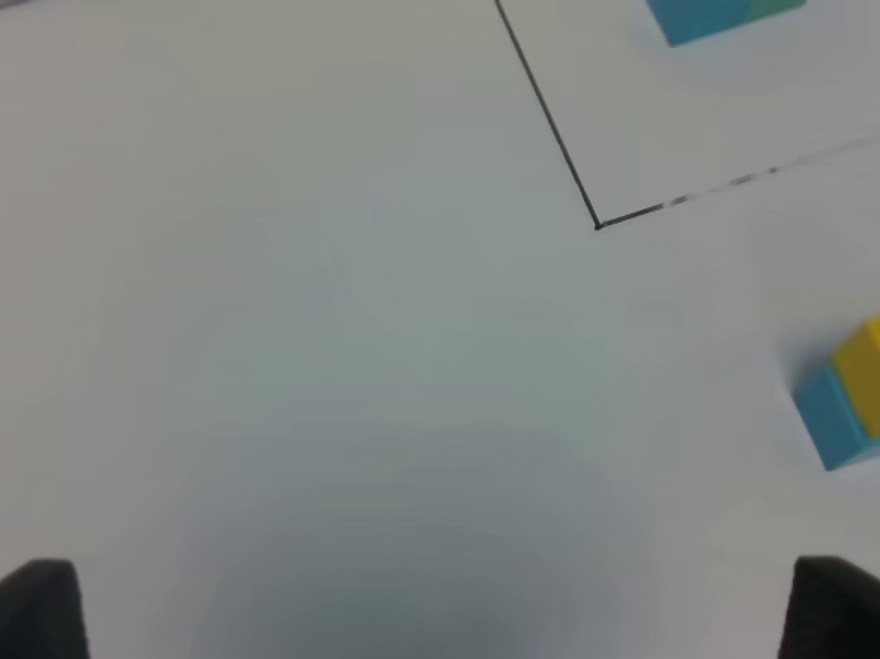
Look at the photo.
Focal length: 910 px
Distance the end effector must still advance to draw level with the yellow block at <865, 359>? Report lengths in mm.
239 millimetres.

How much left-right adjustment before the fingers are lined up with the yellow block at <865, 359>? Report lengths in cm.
17.7 centimetres to the right.

